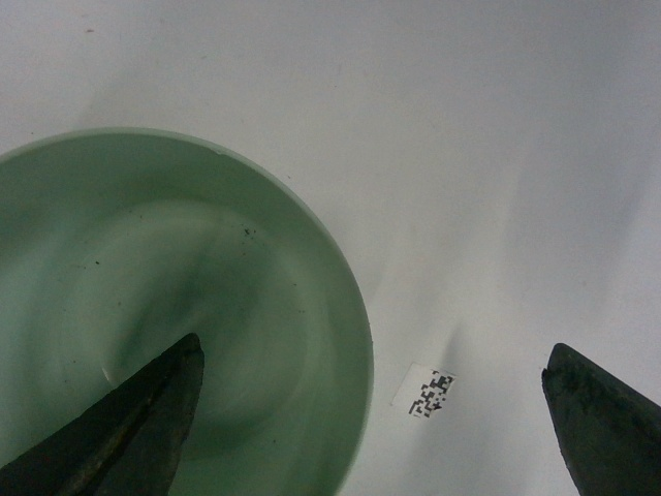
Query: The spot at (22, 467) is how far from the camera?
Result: 0.062 meters
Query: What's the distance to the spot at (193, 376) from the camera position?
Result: 0.091 meters
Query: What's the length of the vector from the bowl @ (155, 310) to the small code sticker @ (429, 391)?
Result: 0.100 meters
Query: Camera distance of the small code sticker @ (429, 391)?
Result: 0.149 meters
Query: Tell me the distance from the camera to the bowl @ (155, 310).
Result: 0.142 meters
